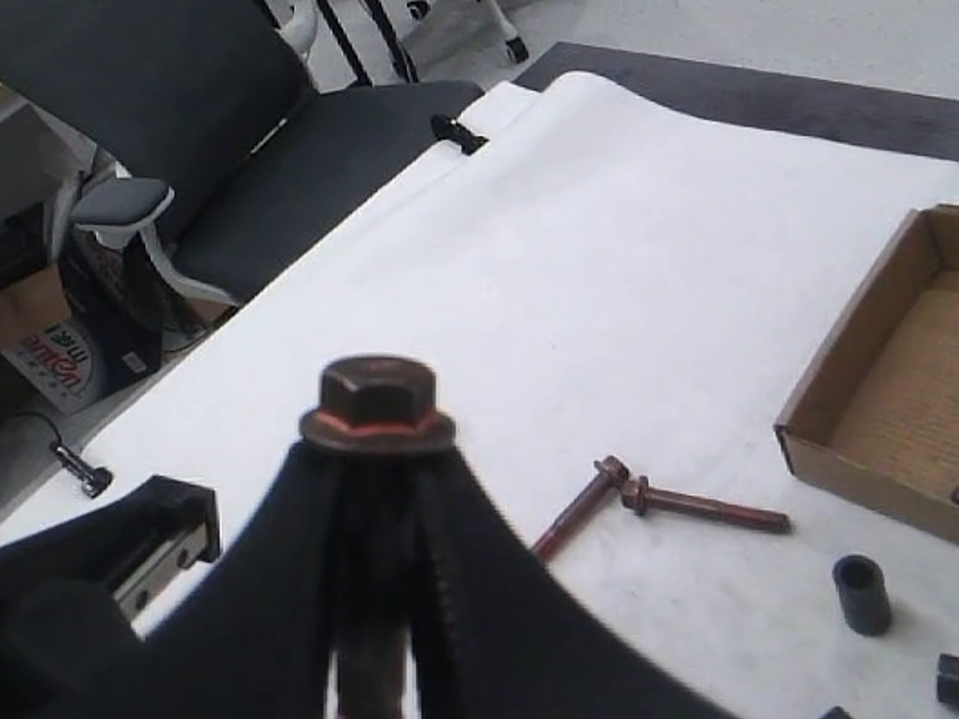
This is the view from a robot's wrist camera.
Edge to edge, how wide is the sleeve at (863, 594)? 1.8 centimeters
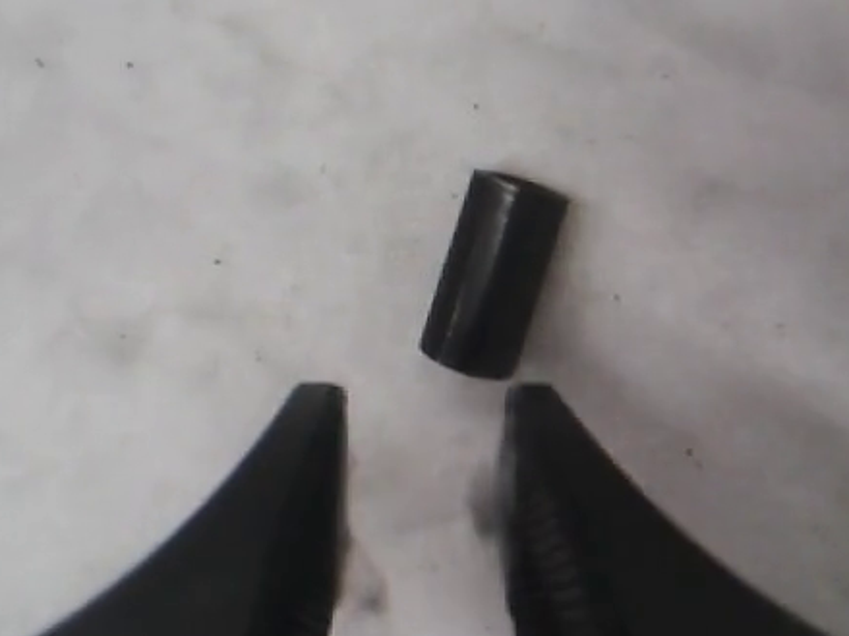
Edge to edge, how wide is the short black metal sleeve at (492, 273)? 1.7 centimeters
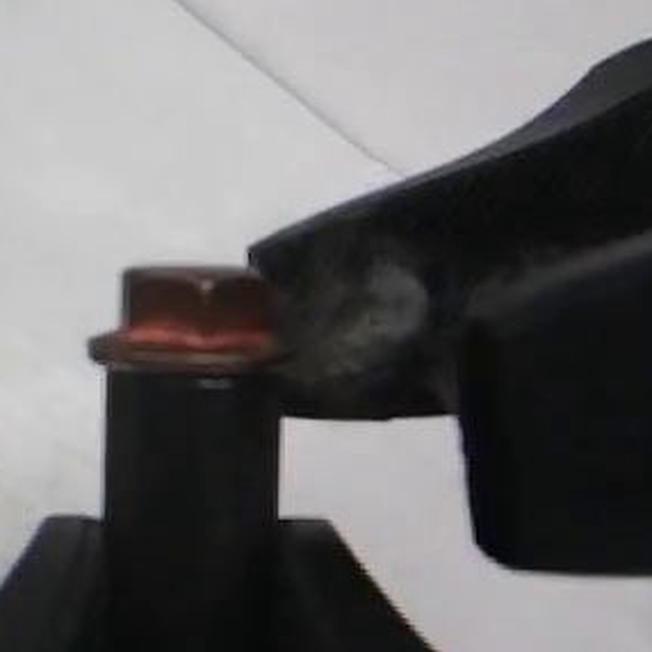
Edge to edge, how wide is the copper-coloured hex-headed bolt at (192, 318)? 1.5 centimeters
